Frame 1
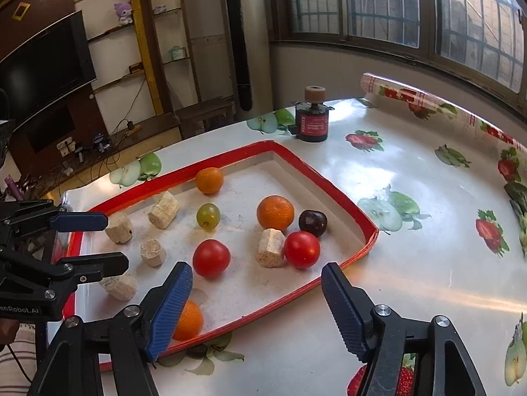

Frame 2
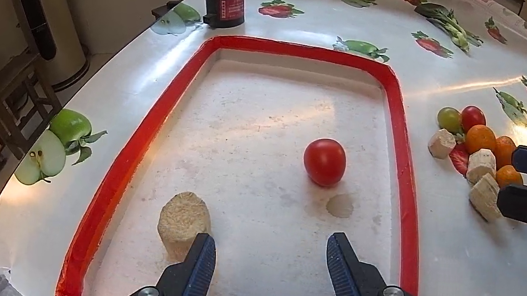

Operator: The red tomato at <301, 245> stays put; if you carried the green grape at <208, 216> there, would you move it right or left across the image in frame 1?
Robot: right
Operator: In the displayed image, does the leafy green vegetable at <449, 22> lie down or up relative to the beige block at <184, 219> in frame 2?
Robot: up
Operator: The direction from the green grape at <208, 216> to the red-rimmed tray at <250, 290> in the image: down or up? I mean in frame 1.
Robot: down
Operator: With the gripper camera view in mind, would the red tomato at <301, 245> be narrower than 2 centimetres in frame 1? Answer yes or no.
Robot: no
